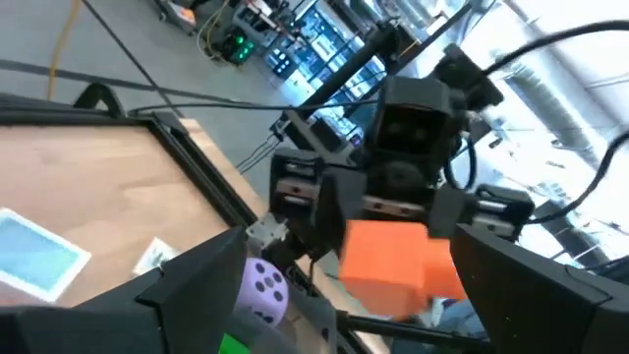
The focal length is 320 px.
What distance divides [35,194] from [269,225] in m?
0.390

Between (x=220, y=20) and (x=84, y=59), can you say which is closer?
(x=84, y=59)

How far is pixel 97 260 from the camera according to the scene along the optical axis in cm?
36.5

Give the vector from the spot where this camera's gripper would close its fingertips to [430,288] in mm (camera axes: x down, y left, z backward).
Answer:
(34, -46, -46)

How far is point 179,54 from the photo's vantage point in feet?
11.018

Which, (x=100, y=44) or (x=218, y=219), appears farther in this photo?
(x=100, y=44)

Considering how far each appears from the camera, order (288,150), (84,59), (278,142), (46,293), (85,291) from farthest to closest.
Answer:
1. (84,59)
2. (278,142)
3. (85,291)
4. (46,293)
5. (288,150)

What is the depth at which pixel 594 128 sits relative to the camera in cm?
335.0

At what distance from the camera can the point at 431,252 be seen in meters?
0.154

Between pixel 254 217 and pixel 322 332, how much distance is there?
0.879 feet

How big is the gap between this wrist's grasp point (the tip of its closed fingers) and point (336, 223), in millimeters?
113

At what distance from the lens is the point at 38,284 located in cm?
29.1

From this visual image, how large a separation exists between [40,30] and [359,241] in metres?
2.597

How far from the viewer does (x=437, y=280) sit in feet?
0.504

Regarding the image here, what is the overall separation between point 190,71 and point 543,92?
3882 mm

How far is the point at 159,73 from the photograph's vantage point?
2745 millimetres

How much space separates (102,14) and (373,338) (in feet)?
10.634

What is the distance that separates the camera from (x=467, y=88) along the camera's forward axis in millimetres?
254

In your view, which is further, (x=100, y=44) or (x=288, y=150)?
(x=100, y=44)

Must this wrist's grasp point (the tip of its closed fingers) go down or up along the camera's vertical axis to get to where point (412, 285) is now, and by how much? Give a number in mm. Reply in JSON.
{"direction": "down", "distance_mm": 30}

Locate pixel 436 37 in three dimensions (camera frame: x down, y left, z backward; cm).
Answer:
(-35.9, -30.3, -79.9)

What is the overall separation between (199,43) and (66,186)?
4236 mm

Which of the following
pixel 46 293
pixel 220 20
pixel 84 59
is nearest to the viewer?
pixel 46 293

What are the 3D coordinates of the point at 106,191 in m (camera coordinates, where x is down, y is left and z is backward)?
(0.015, 0.293, -0.439)

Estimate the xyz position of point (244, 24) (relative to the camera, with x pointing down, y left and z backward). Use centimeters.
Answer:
(-211.3, 98.7, -429.0)

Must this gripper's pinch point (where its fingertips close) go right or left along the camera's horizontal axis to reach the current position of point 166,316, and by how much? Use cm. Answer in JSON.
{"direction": "left", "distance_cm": 3.9}

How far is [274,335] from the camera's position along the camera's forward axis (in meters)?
0.411
